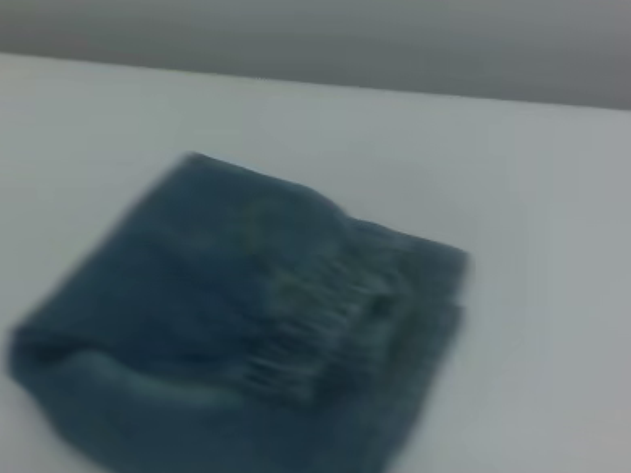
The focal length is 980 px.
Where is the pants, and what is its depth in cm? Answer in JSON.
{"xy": [228, 347], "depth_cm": 61.5}
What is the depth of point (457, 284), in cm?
67.7
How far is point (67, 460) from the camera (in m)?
0.62
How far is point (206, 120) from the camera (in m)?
0.85
